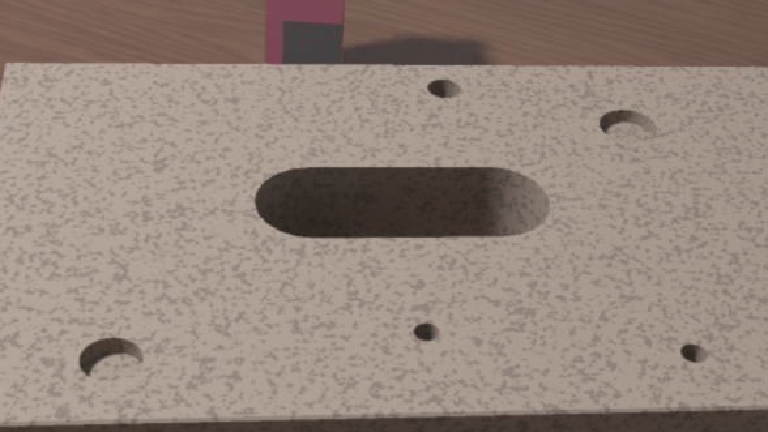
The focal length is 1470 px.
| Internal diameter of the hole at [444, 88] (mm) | 7 mm |
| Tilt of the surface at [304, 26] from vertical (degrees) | 0 deg |
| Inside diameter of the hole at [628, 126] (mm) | 12 mm |
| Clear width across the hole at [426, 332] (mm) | 5 mm |
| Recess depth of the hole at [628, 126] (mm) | 3 mm |
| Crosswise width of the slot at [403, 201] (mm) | 23 mm |
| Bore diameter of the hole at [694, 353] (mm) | 5 mm |
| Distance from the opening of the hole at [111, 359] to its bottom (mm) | 4 mm |
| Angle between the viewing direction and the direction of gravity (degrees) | 52 deg |
